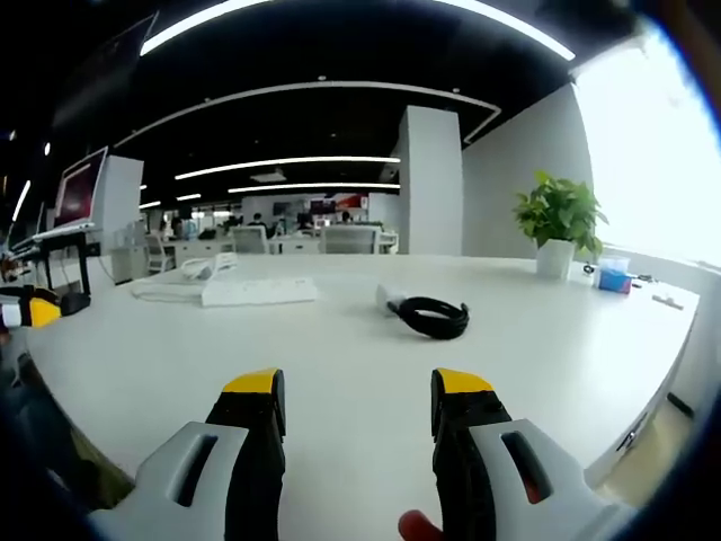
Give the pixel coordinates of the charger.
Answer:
[426, 313]

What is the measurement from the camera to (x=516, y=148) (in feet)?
7.26

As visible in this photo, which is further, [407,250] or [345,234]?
[407,250]

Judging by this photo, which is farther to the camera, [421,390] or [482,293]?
[482,293]

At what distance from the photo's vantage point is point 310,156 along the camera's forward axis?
426.4cm

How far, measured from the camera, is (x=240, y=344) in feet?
0.80

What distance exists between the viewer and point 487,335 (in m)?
0.28

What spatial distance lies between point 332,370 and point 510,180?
3.20 metres

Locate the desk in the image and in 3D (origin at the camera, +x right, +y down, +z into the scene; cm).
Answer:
(361, 361), at (0.3, 9.0, 22.7)

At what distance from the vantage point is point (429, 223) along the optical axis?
111.72 inches

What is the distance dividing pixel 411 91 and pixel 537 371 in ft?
10.31

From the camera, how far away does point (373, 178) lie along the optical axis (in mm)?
4984

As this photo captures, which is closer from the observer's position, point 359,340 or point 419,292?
point 359,340

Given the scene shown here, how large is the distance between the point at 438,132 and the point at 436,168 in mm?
559

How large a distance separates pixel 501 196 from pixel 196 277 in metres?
3.30

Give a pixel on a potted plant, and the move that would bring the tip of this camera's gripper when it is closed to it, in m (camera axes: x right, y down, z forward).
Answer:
(554, 229), offset (0.590, -0.183, 0.415)

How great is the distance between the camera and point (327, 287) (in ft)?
1.75

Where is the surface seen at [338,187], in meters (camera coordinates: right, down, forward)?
(-0.438, -1.833, 5.043)

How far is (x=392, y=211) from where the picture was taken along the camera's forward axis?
506.1cm

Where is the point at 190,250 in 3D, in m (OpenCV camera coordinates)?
(-2.092, -0.253, 2.461)

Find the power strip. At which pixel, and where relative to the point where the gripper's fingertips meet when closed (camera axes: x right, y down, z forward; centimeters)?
(257, 292), offset (-18.4, -1.9, 25.7)

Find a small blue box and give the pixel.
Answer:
[612,276]
